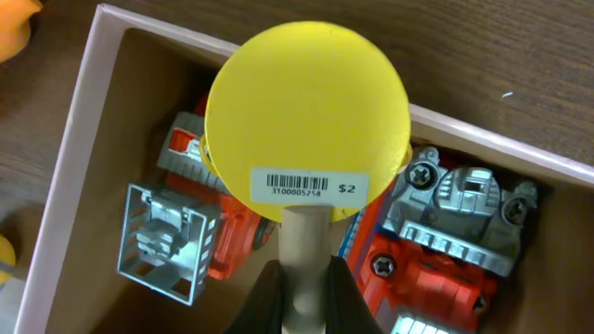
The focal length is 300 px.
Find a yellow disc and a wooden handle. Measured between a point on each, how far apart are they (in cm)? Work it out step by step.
Yellow disc: pixel (308, 106), depth ≈ 7.5 cm
Wooden handle: pixel (303, 241), depth ≈ 8.0 cm
Difference across the image ≈ 3.5 cm
Depth difference = 8.0 − 7.5 = 0.5 cm
Straight-line distance = √(difference across the image² + depth difference²) = √(3.5² + 0.5²) = 3.5 cm
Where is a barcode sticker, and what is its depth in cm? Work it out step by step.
Location: (283, 186)
Edges: (251, 184), (368, 191)
Size in pixels = √((368 − 251)² + (191 − 184)²) = 117 px
Actual size ≈ 3.1 cm
Distance = focal length × actual size ÷ size in pixels = 300 × 3.1 ÷ 117 = 7.9 cm
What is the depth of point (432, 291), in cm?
12.2
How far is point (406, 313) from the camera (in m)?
0.12
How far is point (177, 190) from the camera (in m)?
0.13
